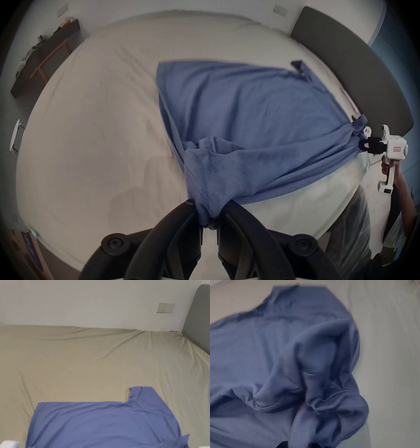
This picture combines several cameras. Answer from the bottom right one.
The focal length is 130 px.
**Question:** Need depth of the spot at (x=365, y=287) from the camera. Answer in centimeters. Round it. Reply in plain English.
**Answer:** The spot at (x=365, y=287) sits 39 centimeters from the camera.

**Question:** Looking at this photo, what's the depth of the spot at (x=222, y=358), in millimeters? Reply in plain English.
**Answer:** The spot at (x=222, y=358) is at a depth of 226 millimeters.

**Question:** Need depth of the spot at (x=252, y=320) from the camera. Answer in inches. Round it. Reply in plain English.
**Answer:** The distance from the camera to the spot at (x=252, y=320) is 12 inches.

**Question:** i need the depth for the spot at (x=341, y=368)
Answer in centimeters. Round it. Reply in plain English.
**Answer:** Seen from the camera, the spot at (x=341, y=368) lies at a depth of 19 centimeters.

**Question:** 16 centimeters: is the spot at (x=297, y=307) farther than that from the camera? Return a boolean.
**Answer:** true

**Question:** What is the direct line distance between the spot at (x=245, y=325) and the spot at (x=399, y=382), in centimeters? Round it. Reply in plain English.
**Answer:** The actual distance between the spot at (x=245, y=325) and the spot at (x=399, y=382) is close to 34 centimeters.

